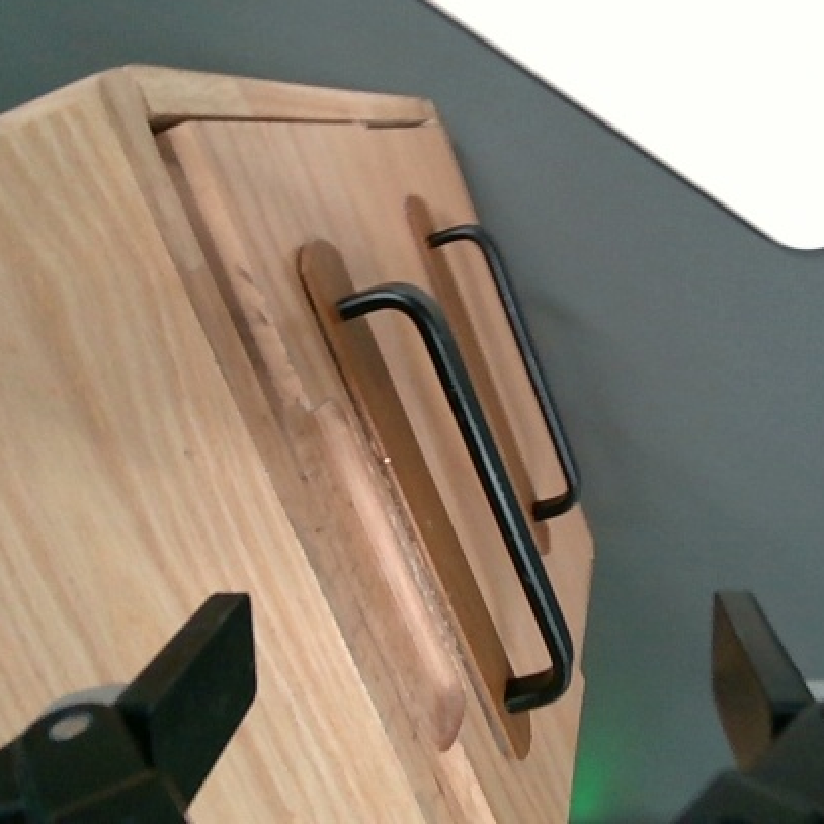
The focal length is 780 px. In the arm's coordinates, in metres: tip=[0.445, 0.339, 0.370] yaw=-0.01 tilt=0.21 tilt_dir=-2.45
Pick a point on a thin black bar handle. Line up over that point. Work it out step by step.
Thin black bar handle: at (535, 691)
Where the gripper would land: (606, 266)
Error right in the picture ≈ -0.006 m
Error up in the picture ≈ -0.112 m
Picture right, in the arm's axes = (cos(yaw), sin(yaw)) = (cos(-0.01), sin(-0.01)) = (1.000, -0.010)
Picture up, in the arm's axes = (-sin(yaw), cos(yaw)) = (0.010, 1.000)
Move = error right × picture right + error up × picture up = -0.006 × (1.000, -0.010) + (-0.112) × (0.010, 1.000) = (-0.007, -0.112) m
Target = tip + move = (0.445, 0.339) + (-0.007, -0.112) = (0.438, 0.227) m
Length of the move = √((-0.007)² + (-0.112)²) = 0.112 m
Lined up before the move (within 0.02 m)? 0.112 ≥ 0.02, so no
